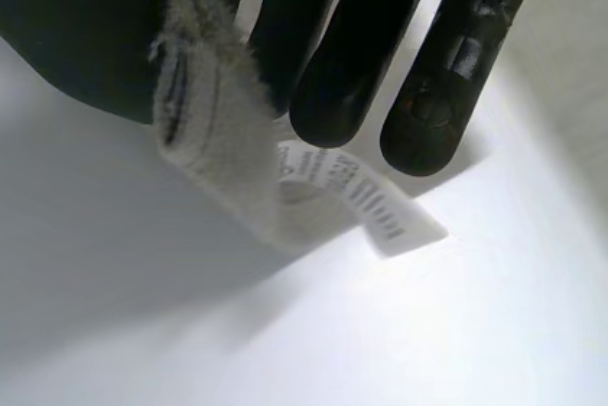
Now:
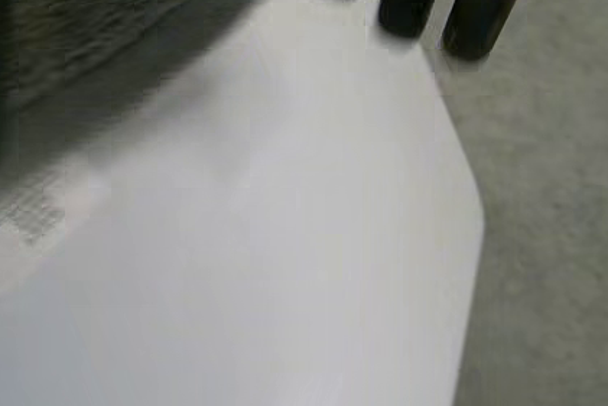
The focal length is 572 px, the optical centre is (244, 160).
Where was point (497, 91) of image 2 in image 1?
out of view
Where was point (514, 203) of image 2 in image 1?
out of view
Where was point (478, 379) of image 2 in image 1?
out of view
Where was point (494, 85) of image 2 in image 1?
out of view
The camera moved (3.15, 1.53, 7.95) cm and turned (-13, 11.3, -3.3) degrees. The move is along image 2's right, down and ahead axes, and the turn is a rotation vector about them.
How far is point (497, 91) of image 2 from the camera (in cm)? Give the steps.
In image 1: out of view, so can't triangulate
Estimated depth ≈ 56.0 cm
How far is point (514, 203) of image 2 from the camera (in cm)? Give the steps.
In image 1: out of view, so can't triangulate
Estimated depth ≈ 59.8 cm
